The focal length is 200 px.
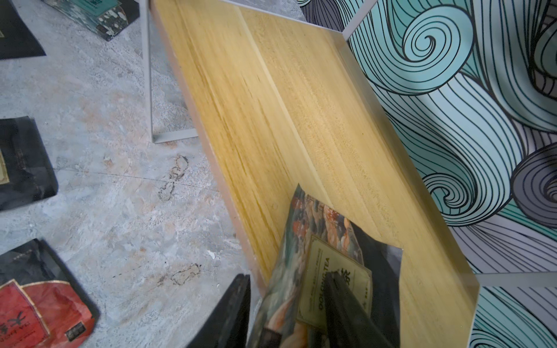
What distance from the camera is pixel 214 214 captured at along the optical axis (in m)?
0.242

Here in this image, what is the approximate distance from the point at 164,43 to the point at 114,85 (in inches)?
7.06

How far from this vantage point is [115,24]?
10.06 inches

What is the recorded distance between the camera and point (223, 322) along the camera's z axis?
66 mm

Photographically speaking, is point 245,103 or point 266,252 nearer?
point 266,252

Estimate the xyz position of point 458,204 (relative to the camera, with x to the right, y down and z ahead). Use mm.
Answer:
(366, 63, 408)

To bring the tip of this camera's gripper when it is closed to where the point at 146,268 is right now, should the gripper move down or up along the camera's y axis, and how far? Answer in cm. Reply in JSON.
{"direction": "down", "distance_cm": 3.9}

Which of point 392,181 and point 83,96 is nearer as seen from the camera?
point 392,181

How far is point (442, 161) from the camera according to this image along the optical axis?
1.348ft

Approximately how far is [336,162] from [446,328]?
0.140 metres

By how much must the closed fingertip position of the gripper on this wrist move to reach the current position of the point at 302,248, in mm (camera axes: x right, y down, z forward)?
(9, -15, 3)

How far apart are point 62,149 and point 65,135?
0.047 ft

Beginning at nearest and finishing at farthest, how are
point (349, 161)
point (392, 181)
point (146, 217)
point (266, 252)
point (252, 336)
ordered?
1. point (252, 336)
2. point (266, 252)
3. point (349, 161)
4. point (392, 181)
5. point (146, 217)

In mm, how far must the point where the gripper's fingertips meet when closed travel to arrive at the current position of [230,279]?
160

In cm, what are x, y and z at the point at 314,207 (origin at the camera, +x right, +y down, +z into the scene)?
(1.9, 2.0, 11.8)

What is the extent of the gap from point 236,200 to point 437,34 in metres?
0.494

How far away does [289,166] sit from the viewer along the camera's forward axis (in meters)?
0.121

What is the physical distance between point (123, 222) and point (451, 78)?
556 mm

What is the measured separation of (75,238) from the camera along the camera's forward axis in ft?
0.575

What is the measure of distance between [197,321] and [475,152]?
51.5 cm

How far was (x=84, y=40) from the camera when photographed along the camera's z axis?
23.1 centimetres

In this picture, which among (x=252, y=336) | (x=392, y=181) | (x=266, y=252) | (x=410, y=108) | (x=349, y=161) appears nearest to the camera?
(x=252, y=336)

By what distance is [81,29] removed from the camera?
23.4 cm

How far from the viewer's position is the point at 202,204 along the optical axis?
23.8 centimetres

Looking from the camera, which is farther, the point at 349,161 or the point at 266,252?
the point at 349,161

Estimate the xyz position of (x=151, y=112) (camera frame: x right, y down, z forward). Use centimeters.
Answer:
(-14.9, -6.3, 22.0)

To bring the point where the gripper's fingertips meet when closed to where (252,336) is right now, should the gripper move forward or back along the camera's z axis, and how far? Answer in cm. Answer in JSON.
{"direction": "back", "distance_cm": 2.7}
